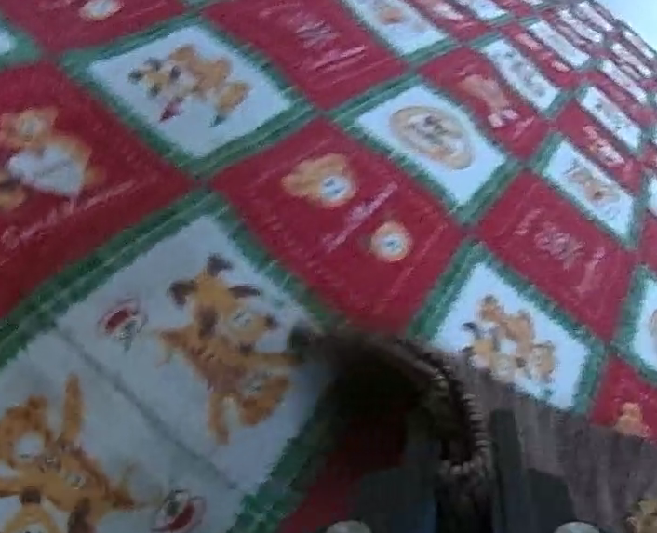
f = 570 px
point (395, 213) camera range:
25.6 cm
point (447, 329) distance to camera:
22.8 cm
distance from point (341, 315) to point (472, 311):
6.7 cm
point (191, 387) → point (357, 153) length:
14.9 cm
range point (395, 213) to point (162, 114):
11.2 cm
